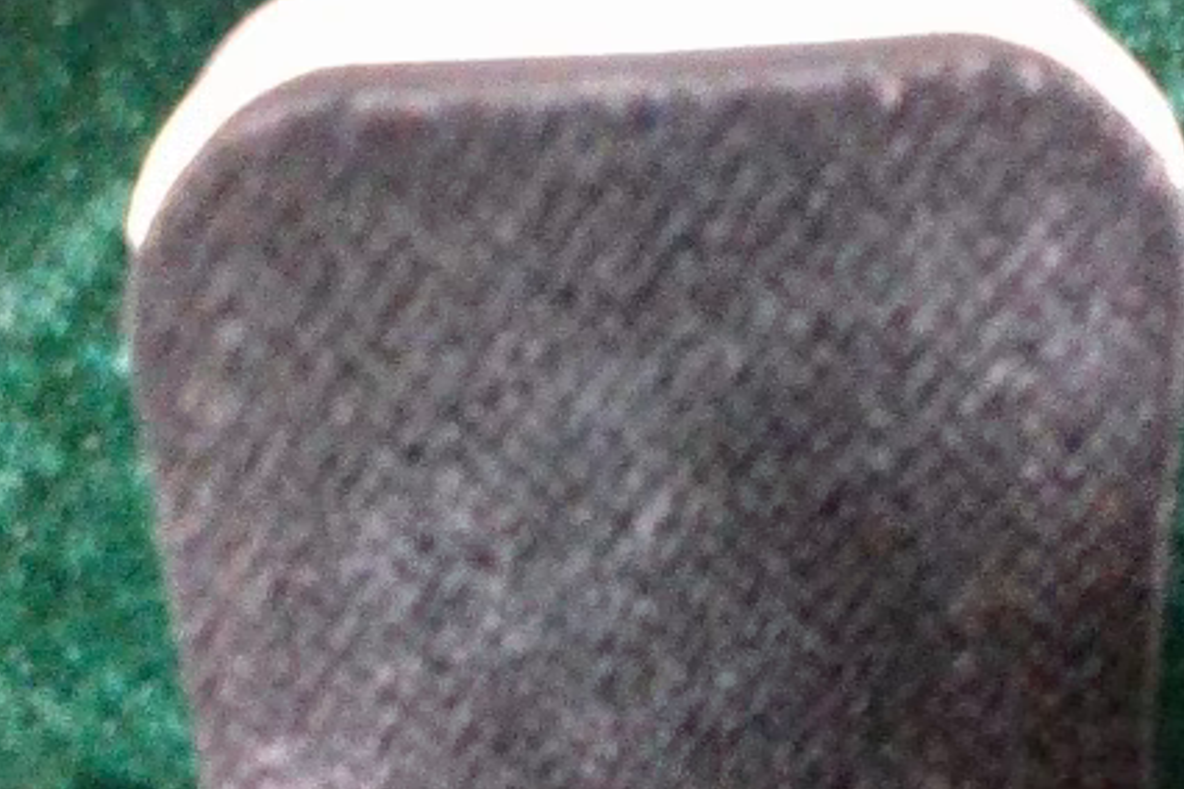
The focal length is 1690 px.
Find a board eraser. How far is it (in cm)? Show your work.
Pixel: (657, 523)
Edges: (159, 536), (1168, 536)
Apparent span = 1168 - 159 = 1009 px
True span: about 5.2 cm
Distance = focal length * true span / apparent span = 1690 * 5.2 / 1009 = 8.7 cm
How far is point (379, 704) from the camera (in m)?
0.09
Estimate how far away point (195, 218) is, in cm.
8.1
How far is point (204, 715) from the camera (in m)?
0.09
